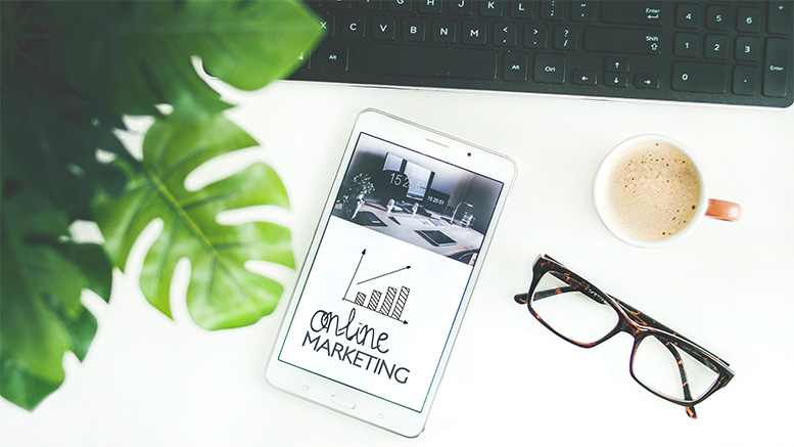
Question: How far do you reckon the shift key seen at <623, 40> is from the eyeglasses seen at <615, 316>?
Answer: 17.4cm

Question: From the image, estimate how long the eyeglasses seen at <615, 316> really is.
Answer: 13.7cm

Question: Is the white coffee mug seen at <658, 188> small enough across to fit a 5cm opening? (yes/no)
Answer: no

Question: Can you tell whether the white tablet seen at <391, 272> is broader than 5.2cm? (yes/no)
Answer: yes

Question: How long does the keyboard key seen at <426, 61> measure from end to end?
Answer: 8.8cm

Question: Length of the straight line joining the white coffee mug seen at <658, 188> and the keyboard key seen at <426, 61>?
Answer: 16.5cm

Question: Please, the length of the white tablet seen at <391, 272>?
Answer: 18.8cm

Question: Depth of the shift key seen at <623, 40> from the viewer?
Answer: 50.4cm

